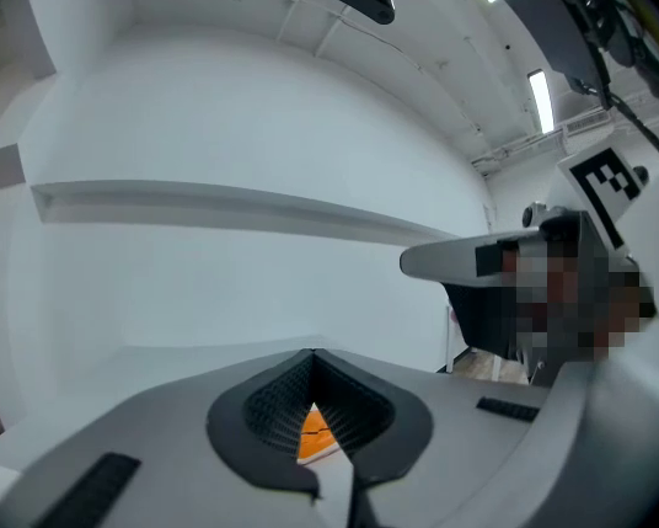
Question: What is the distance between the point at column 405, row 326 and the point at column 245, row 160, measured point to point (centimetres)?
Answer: 154.8 cm

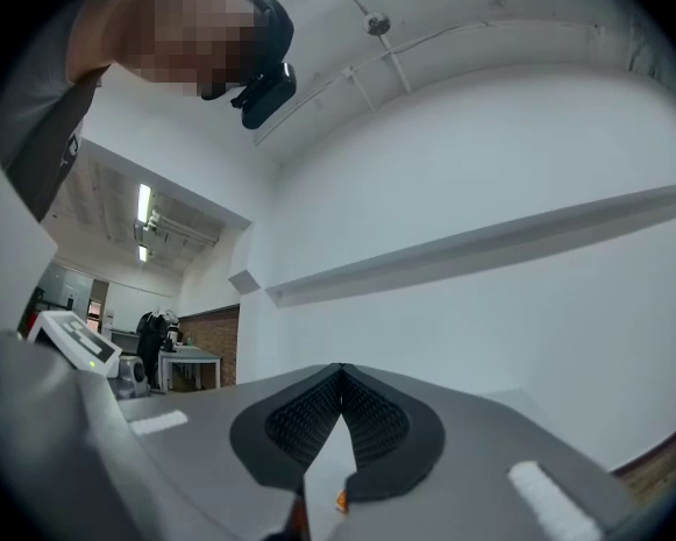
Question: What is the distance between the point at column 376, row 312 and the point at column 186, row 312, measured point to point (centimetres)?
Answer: 491.1 cm

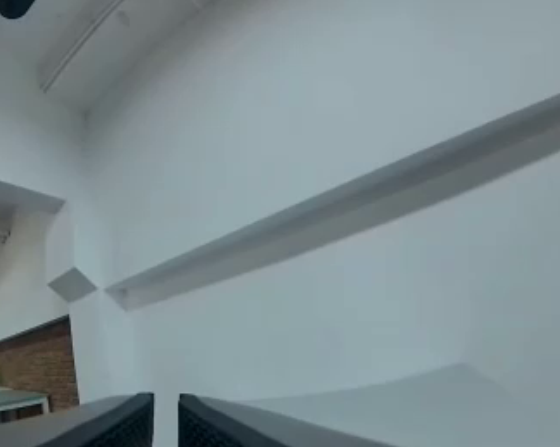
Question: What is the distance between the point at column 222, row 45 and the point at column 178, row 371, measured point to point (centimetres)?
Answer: 186.4 cm

